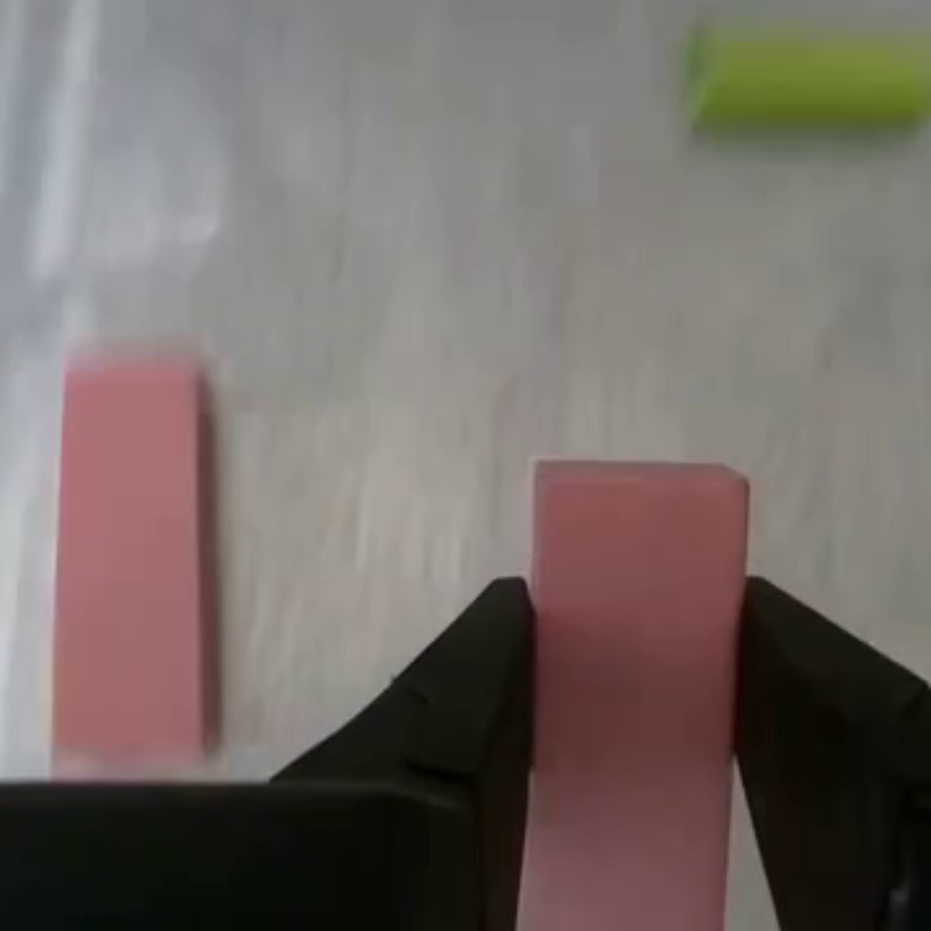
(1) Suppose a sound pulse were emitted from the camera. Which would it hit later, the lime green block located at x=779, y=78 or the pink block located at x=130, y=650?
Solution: the lime green block
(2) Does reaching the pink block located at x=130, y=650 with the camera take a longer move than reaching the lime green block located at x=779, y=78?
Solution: no
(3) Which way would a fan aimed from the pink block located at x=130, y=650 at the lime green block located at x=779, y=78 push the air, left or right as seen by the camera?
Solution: right
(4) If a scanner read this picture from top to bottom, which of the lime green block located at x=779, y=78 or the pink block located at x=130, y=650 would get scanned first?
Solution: the lime green block
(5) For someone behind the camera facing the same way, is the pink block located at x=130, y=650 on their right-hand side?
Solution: no
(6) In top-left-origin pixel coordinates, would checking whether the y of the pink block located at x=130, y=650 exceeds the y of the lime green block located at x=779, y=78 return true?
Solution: yes
